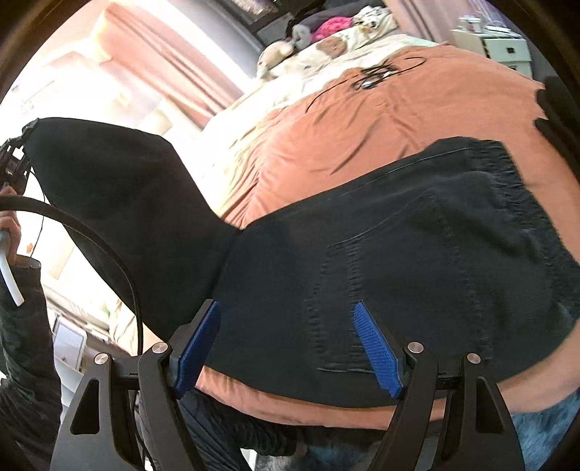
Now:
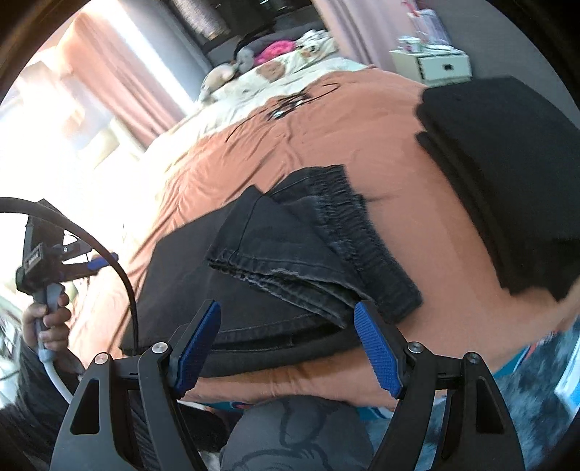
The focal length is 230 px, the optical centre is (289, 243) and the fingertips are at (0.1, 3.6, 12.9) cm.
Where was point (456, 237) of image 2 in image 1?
out of view
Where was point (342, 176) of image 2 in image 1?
[507, 155]
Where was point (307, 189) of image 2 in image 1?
[469, 162]
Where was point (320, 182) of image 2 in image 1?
[483, 156]
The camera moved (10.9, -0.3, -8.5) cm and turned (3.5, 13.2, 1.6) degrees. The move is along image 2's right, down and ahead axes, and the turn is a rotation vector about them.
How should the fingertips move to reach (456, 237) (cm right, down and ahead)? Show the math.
Same point in image 1: out of view, so can't triangulate
Estimated depth ≈ 20.8 cm
Right of the camera ≈ 18.8 cm
Down from the camera ≈ -0.7 cm
From the fingertips = (right, down, depth) − fingertips = (18.8, -0.7, 20.8) − (0.1, 3.6, 12.9) = (18.7, -4.3, 7.9) cm
Would closing now pinch that exact spot? no
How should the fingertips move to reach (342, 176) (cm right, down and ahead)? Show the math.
Same point in image 1: (507, 155)
Lens distortion: too large to triangulate
Estimated depth ≈ 28.9 cm
Right of the camera ≈ 7.0 cm
Down from the camera ≈ -8.8 cm
From the fingertips = (right, down, depth) − fingertips = (7.0, -8.8, 28.9) − (0.1, 3.6, 12.9) = (6.9, -12.4, 16.0) cm
Would closing now pinch that exact spot? no
